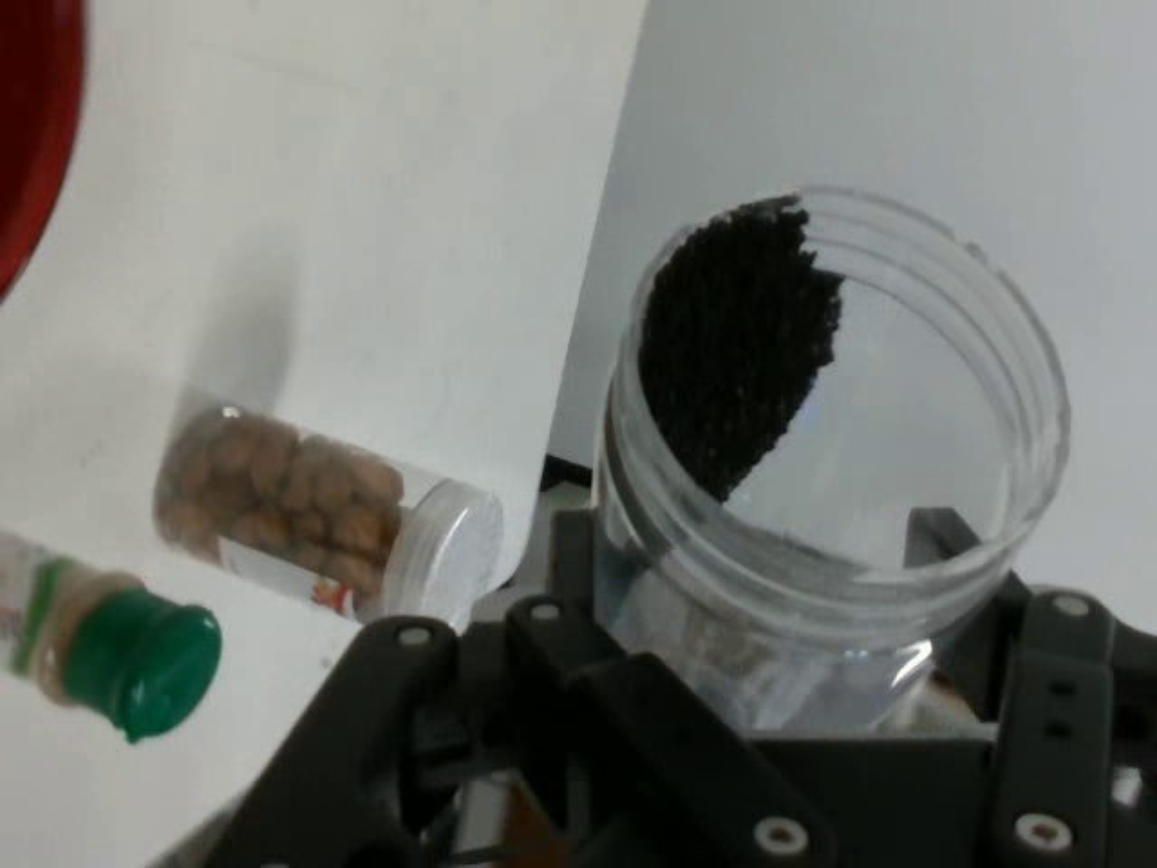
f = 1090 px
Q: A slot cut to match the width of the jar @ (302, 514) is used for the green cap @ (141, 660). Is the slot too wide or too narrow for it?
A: too wide
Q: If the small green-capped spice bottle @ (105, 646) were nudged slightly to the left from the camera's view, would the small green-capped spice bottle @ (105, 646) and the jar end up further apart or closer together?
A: further apart
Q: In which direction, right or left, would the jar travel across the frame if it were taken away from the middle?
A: left
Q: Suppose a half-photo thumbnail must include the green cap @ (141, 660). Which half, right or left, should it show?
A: left
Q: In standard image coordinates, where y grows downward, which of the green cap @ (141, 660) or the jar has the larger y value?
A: the green cap
